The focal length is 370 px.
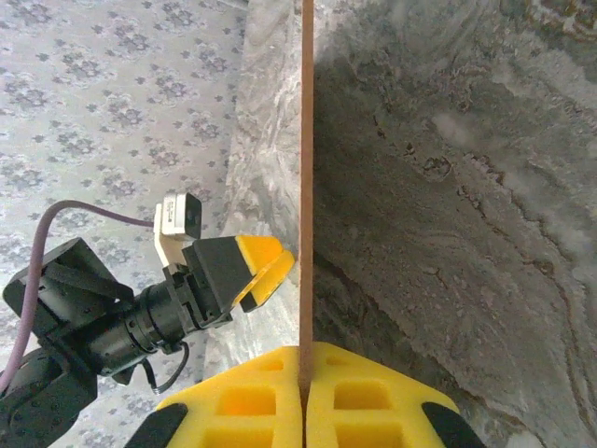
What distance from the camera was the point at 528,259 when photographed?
0.18 m

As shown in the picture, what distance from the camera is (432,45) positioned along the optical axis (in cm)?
24.2

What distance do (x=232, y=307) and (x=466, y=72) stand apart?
0.23 metres

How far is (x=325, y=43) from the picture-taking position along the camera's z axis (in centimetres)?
36.1

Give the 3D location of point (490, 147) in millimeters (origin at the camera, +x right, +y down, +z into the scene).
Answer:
(106, -43, 202)

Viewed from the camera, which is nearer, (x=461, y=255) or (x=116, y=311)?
(x=461, y=255)

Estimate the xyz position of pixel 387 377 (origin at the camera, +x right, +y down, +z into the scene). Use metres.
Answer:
(0.017, 0.030, 0.072)

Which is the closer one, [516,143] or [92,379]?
[516,143]

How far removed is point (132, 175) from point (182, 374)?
39.0 centimetres

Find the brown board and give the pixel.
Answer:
[307,187]

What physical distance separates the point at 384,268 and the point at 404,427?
0.22 m

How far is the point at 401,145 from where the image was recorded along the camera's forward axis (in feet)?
0.86

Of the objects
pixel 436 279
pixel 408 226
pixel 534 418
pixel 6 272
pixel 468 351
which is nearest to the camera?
pixel 534 418

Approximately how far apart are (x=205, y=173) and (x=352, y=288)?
43.7 cm

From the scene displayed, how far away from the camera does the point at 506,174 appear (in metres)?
0.19

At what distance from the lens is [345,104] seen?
1.065 feet

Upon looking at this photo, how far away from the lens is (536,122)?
0.18 m

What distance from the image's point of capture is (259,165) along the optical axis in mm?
488
